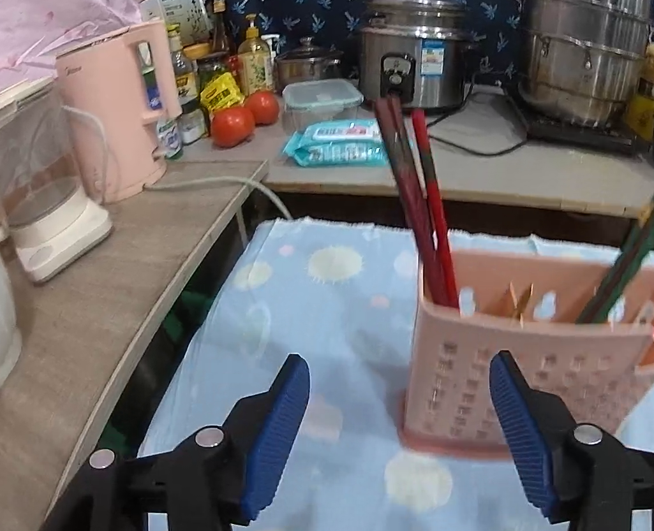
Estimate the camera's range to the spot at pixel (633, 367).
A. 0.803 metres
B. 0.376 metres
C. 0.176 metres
C
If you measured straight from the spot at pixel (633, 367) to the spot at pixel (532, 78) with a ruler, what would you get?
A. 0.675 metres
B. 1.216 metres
A
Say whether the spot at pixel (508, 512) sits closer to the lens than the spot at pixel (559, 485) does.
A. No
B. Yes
A
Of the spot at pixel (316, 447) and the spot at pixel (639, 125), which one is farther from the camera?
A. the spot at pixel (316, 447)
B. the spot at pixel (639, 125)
B
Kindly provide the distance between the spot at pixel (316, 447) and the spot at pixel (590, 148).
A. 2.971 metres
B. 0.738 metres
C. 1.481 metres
B
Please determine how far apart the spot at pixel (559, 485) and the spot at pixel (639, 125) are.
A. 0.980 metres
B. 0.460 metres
A
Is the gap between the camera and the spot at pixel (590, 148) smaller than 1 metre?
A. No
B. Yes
B
